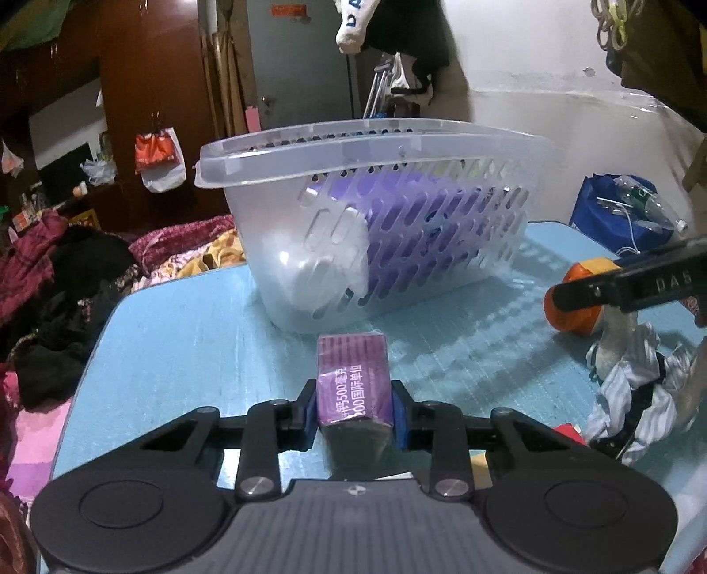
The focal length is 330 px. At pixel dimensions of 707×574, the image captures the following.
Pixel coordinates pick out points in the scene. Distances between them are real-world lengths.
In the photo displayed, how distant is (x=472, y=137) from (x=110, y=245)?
51.27 inches

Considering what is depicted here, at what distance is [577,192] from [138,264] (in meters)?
1.467

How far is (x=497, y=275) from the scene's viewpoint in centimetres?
28.4

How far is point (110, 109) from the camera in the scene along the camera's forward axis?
1456 millimetres

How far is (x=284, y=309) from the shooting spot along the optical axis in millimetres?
216

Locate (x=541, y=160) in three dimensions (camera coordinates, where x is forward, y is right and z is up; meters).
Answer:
(0.207, 0.148, 0.122)

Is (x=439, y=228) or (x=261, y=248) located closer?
(x=261, y=248)

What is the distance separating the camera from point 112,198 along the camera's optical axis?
1834 millimetres

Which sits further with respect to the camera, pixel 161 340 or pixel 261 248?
pixel 161 340

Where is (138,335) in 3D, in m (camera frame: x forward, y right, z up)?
(0.241, -0.185, -0.017)

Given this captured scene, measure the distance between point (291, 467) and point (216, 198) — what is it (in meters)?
2.359

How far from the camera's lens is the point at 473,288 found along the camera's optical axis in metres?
0.267

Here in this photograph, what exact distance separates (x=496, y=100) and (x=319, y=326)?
44.25 inches

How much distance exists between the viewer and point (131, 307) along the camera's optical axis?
27.7 centimetres

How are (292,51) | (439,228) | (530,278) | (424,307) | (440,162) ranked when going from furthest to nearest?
(292,51) → (530,278) → (424,307) → (439,228) → (440,162)

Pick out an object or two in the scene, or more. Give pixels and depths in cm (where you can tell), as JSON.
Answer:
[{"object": "purple box", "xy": [354, 384], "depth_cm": 12.6}, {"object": "blue table", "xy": [177, 353], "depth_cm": 22.1}, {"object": "clear basket", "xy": [375, 212]}]

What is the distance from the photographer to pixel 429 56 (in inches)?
38.43

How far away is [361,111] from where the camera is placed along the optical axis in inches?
92.46
